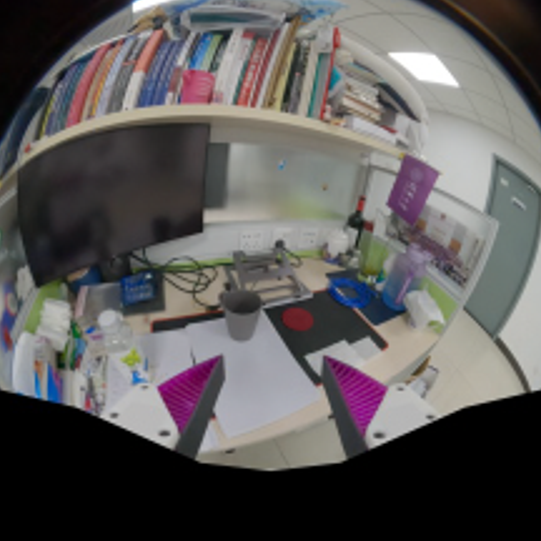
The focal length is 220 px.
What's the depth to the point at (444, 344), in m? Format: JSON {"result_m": 1.373}
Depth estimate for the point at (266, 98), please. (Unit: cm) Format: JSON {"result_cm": 39.8}
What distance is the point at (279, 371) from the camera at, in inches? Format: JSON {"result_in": 17.2}
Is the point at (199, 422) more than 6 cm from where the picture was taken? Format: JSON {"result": true}
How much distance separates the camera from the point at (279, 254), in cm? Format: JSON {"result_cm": 76.3}
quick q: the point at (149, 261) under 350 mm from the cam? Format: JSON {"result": false}
